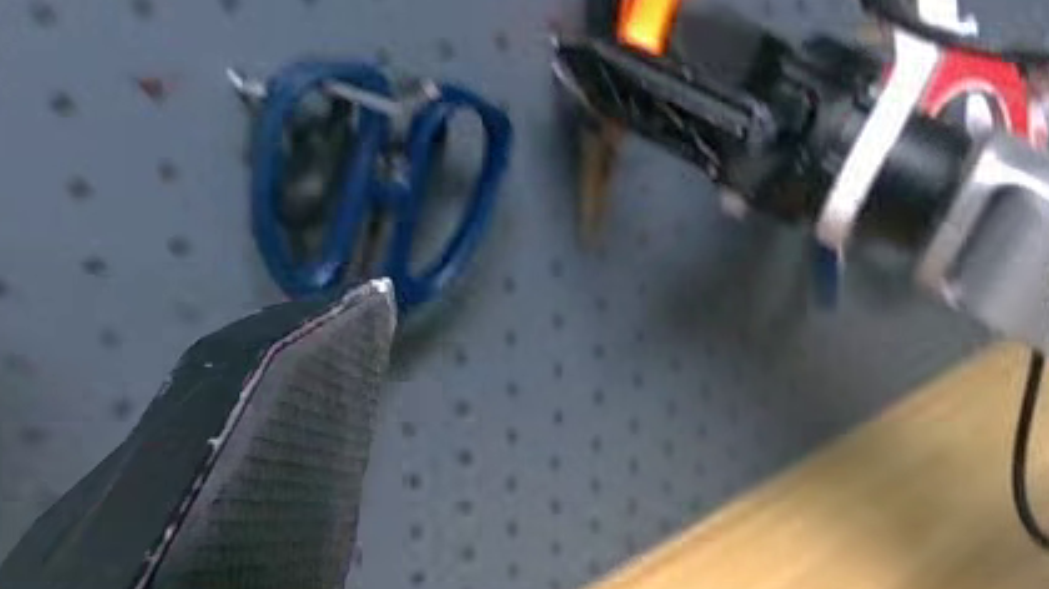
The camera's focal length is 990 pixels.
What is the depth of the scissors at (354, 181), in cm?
31.6
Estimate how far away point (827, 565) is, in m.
0.509
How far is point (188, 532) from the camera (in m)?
0.063
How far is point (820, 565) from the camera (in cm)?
50.9
